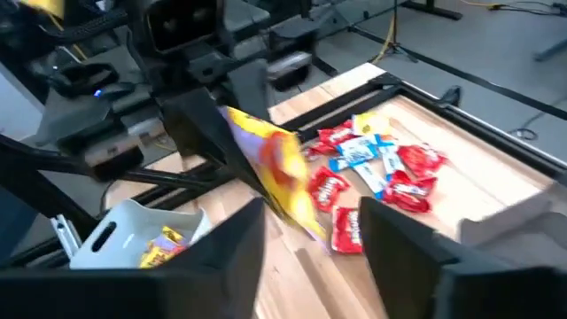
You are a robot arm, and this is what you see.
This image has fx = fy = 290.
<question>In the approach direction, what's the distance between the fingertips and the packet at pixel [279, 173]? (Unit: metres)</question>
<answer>About 0.029 metres along the axis.</answer>
